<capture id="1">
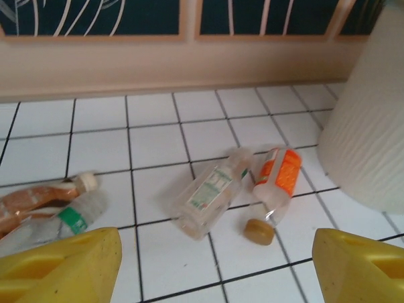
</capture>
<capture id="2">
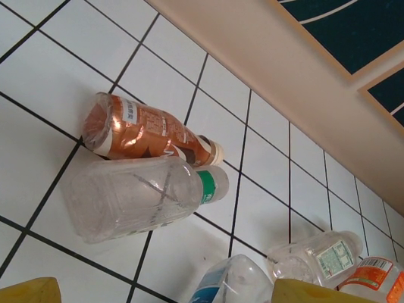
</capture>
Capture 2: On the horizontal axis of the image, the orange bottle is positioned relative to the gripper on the left.
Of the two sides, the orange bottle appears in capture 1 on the right.
